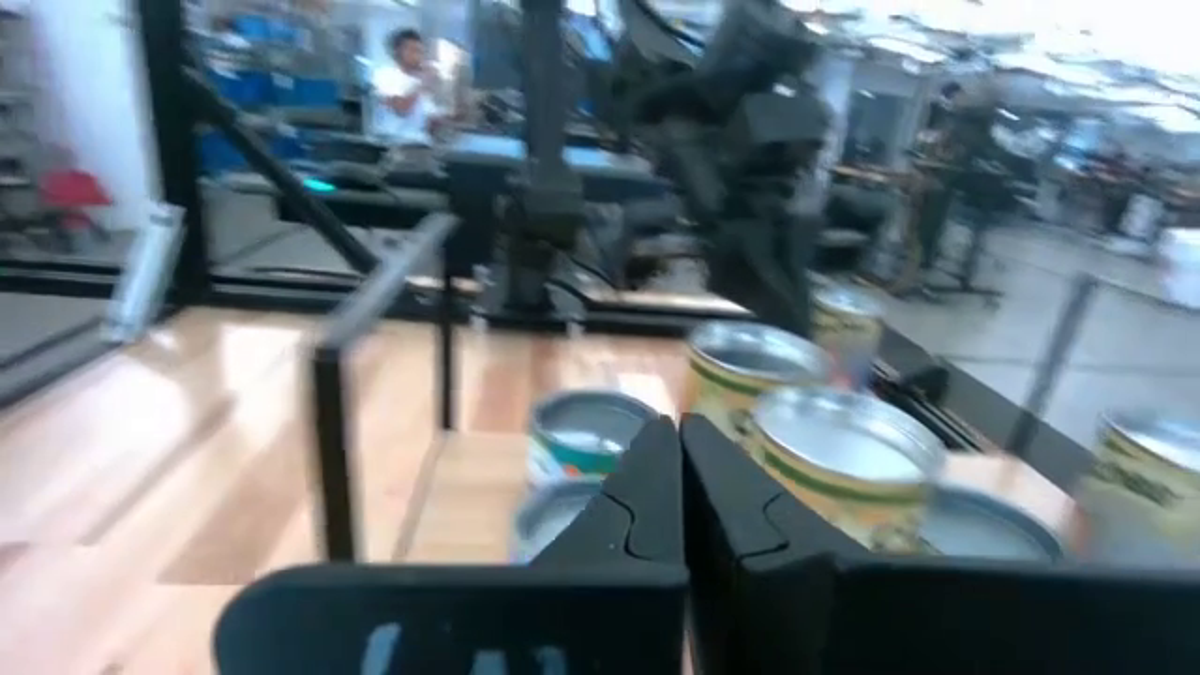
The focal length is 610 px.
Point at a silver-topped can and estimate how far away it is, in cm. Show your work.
Position in the image: (852, 456)
Edge pixels: (763, 396), (925, 507)
Size in the image = sqrt((925 - 763)^2 + (507 - 396)^2) = 196 px
Real size: about 7.0 cm
Depth = focal length * real size / size in the image = 610 * 7.0 / 196 = 21.8 cm
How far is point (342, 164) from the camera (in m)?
1.192
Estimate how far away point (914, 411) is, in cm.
58.4
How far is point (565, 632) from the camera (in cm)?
3.5
